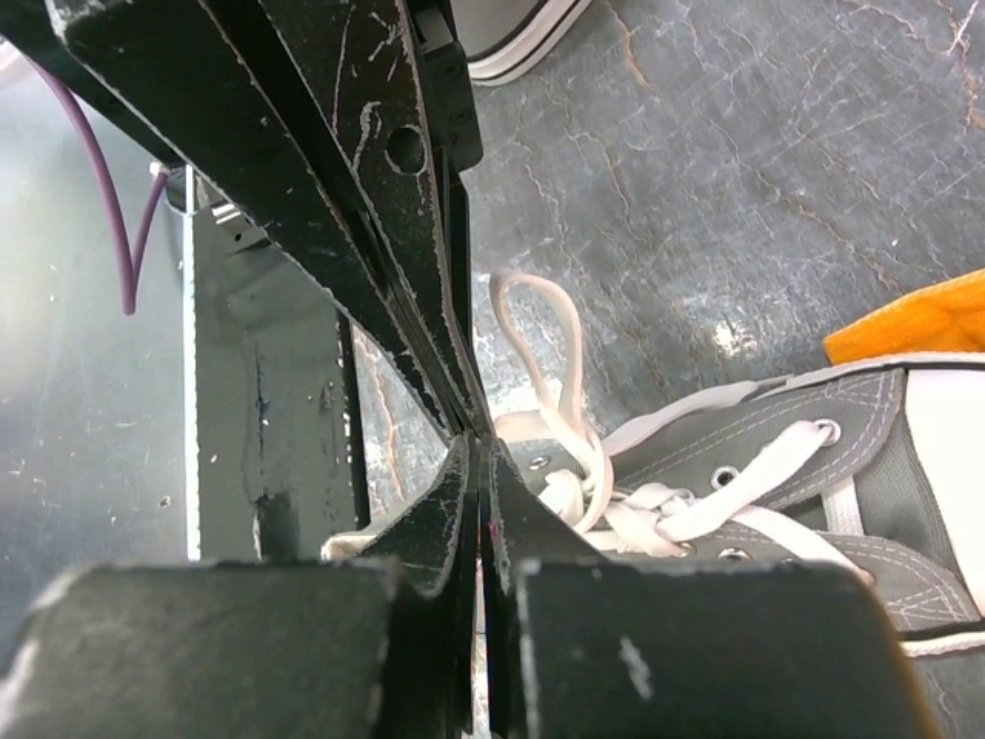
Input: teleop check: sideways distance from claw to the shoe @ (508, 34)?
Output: 13 mm to the right, approximately.
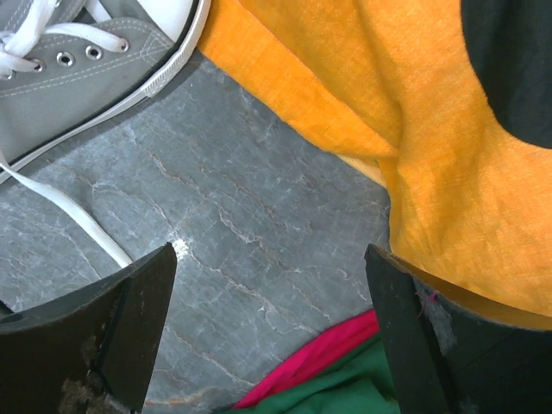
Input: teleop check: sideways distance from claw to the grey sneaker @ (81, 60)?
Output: 116 mm to the left, approximately.
